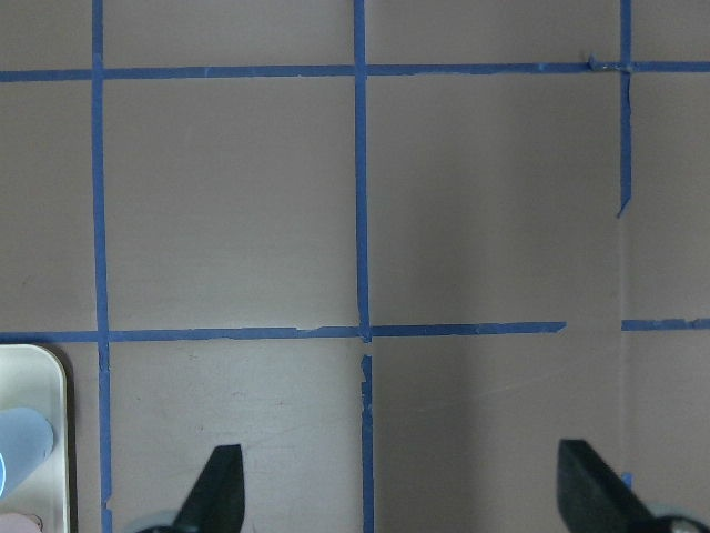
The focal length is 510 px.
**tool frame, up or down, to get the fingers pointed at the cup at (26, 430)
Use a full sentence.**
To aim directly at the cup at (26, 430), the end effector must shift, in its own frame, down.

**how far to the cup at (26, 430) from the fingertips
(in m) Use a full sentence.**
Distance from the claw tips to the cup at (26, 430) is estimated at 0.408 meters.

